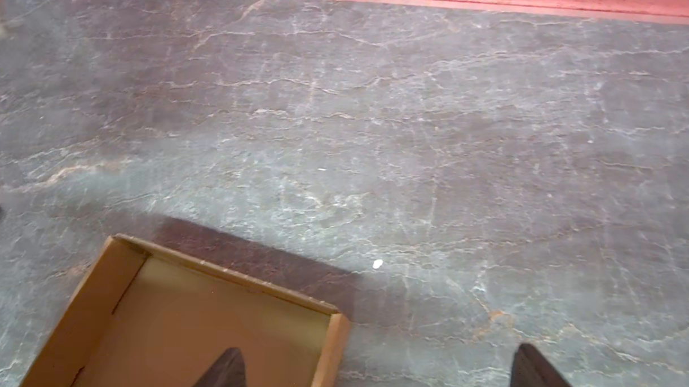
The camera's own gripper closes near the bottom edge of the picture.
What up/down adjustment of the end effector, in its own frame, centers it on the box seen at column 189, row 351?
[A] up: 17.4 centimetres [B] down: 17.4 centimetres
B
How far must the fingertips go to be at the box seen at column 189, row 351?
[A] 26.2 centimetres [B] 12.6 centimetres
A
